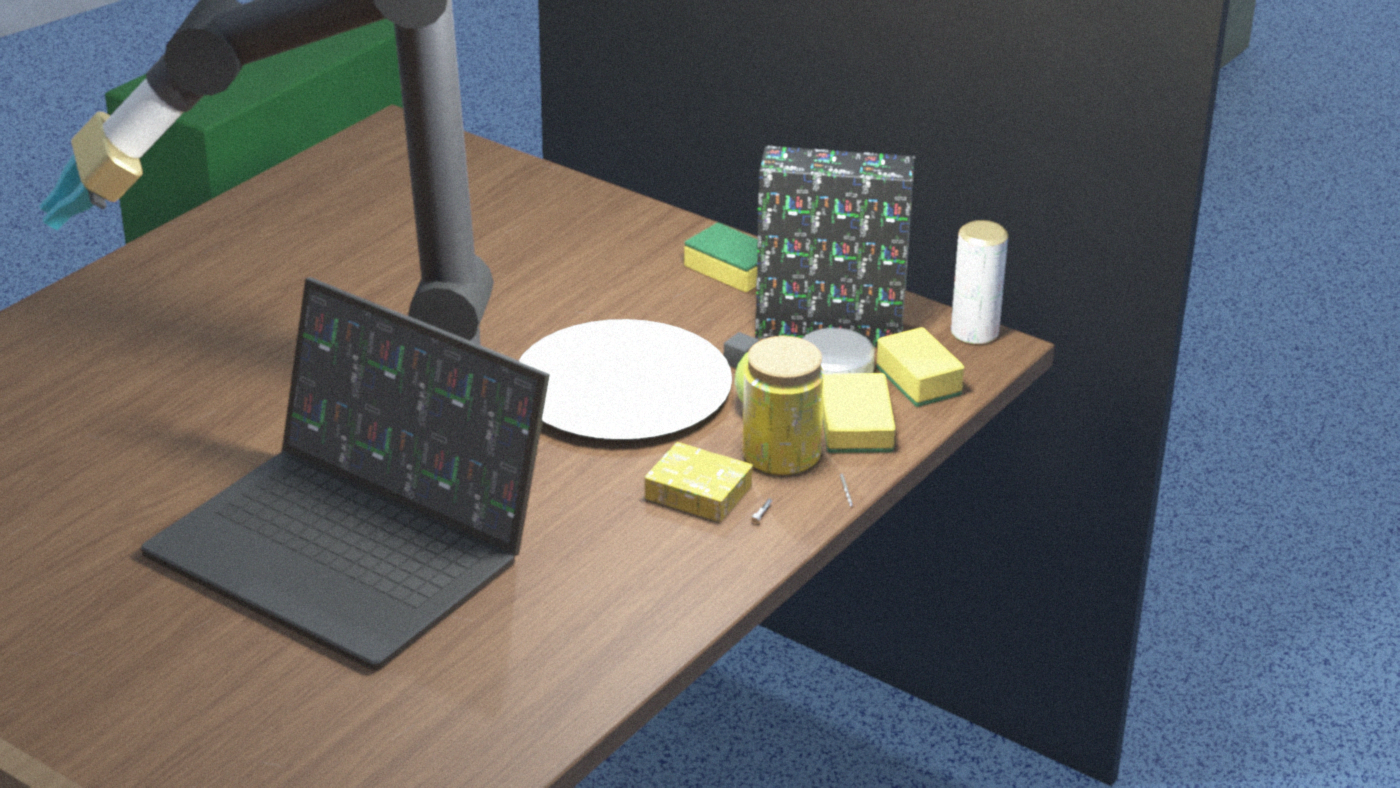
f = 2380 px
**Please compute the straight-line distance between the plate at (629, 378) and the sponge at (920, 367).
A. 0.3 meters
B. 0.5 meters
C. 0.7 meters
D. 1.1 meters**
A

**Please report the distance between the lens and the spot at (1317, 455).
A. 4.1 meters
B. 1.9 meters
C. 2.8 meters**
A

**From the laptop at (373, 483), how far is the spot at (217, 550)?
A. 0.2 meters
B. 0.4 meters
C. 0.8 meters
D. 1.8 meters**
A

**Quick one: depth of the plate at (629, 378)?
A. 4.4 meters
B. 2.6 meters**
B

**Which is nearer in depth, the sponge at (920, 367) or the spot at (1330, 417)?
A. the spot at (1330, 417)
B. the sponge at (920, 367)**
B

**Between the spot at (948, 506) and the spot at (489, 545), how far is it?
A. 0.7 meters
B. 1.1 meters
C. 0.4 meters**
B

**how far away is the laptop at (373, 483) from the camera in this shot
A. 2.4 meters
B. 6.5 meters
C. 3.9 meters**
A

